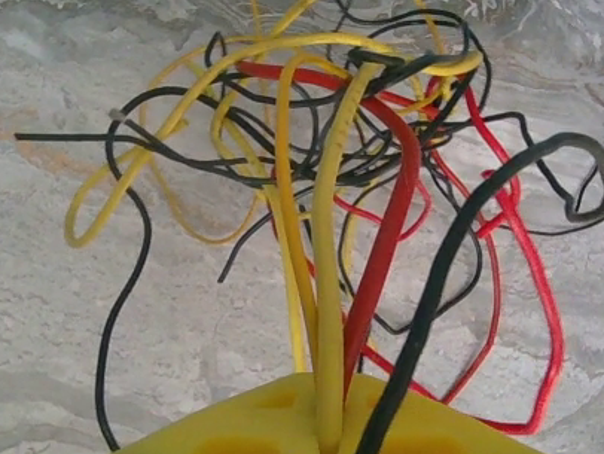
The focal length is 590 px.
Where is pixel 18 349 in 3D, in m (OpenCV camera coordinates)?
(-0.122, 0.052, 0.258)

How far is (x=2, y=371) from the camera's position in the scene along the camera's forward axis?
0.256m

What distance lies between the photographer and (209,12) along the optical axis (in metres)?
0.276

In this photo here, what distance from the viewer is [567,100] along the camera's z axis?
31.3 cm

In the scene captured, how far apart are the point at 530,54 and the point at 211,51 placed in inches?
6.76

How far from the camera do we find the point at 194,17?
0.274 m

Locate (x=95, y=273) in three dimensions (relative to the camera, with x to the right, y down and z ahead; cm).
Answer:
(-9.2, 2.0, 26.4)

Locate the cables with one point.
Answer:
(342, 128)

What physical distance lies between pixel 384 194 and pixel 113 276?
13.3 cm

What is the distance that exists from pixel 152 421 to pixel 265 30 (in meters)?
0.190

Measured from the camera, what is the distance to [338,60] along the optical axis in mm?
287

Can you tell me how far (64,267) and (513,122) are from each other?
0.234 m

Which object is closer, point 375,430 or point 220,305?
point 375,430

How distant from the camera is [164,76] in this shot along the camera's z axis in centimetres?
27.1

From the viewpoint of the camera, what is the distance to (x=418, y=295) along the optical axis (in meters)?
0.293

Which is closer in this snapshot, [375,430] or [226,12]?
[375,430]

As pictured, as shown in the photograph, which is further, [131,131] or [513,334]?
[513,334]

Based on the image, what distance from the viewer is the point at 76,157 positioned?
263mm
